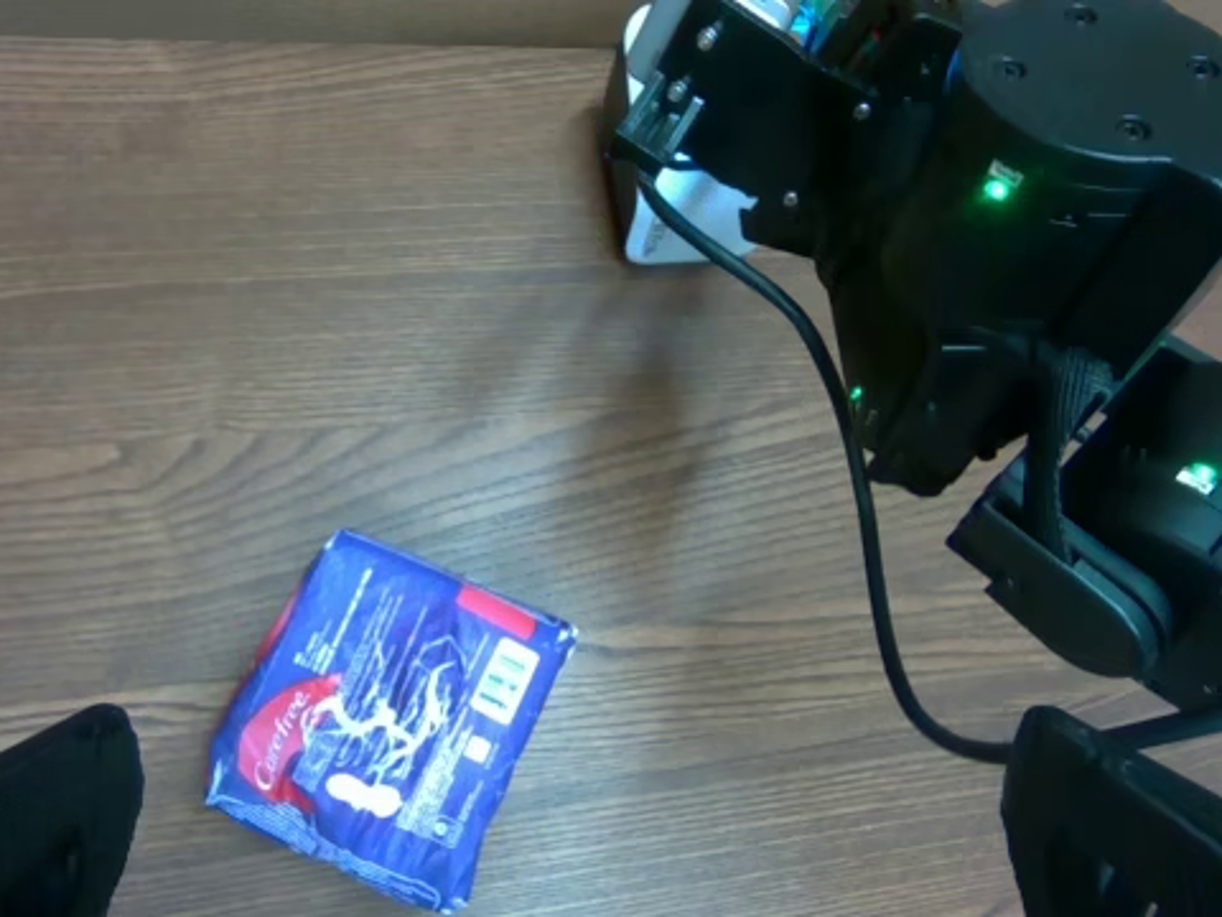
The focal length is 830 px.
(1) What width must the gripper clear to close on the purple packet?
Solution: ~0.117 m
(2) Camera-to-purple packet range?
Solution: ~0.339 m
